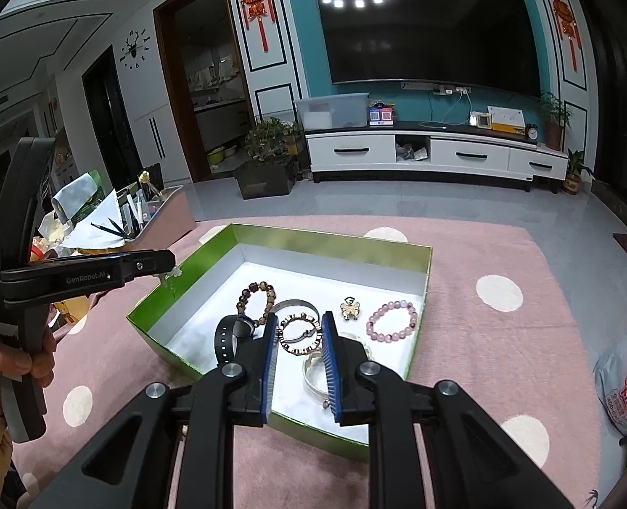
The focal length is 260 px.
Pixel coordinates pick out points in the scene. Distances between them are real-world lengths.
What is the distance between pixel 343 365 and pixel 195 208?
6.889 feet

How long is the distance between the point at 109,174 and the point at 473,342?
13.868 feet

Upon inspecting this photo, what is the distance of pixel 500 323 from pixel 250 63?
2258 mm

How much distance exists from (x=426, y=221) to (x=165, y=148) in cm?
286.4

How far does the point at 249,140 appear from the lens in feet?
5.916

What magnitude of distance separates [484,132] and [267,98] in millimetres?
1663

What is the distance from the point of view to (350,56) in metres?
1.432

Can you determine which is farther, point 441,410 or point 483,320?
point 483,320

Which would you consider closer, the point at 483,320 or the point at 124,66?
the point at 483,320

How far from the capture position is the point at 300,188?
5.985 ft

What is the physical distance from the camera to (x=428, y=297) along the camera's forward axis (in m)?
0.290

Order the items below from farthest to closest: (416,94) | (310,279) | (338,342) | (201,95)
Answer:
(201,95) > (416,94) > (310,279) > (338,342)

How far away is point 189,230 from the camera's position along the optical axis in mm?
538

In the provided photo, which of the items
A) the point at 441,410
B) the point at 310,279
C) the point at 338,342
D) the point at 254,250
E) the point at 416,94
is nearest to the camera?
the point at 441,410

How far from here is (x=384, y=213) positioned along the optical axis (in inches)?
54.22

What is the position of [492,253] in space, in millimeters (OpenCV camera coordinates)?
(278, -2, 332)

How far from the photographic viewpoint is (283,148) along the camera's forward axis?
1865 mm

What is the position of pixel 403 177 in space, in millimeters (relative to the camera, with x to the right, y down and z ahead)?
(633, -537, 1683)

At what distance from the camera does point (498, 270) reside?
0.986ft

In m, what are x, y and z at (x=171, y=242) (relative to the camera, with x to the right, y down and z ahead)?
(-0.304, -0.026, 0.496)

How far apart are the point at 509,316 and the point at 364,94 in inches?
62.41

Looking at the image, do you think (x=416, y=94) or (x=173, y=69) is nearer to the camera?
(x=416, y=94)

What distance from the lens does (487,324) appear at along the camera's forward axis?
0.782 ft
